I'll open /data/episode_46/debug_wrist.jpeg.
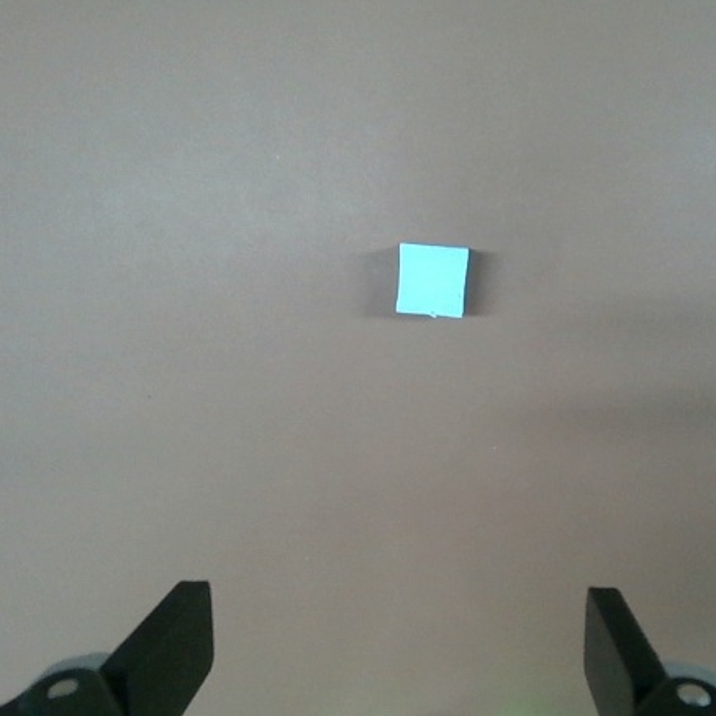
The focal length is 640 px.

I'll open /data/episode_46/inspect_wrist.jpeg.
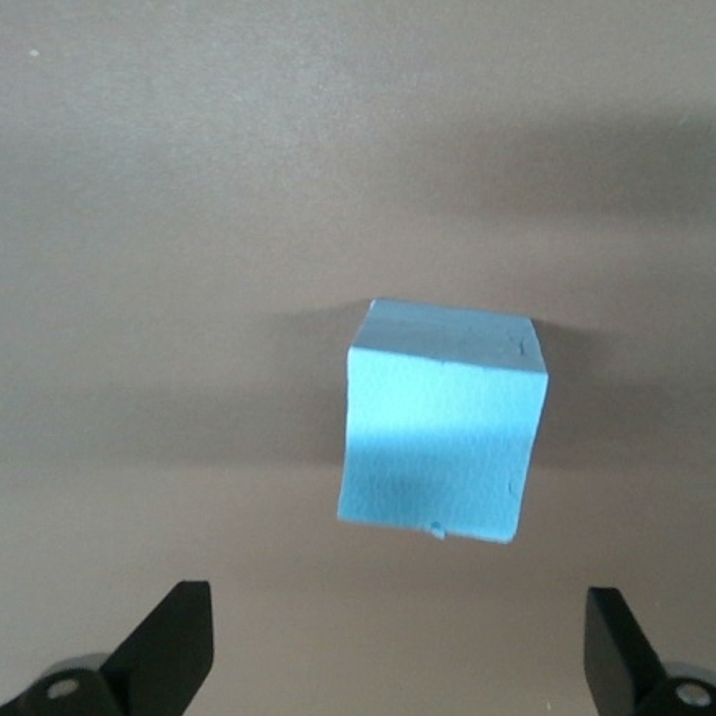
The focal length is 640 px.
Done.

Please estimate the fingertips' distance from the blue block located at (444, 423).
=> About 0.056 metres.
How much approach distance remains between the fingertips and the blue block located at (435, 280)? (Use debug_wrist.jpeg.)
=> 0.411 metres along the approach axis.
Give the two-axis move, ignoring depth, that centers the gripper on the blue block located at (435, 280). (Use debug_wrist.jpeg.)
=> The offset is 0.006 metres to the right and 0.118 metres up.
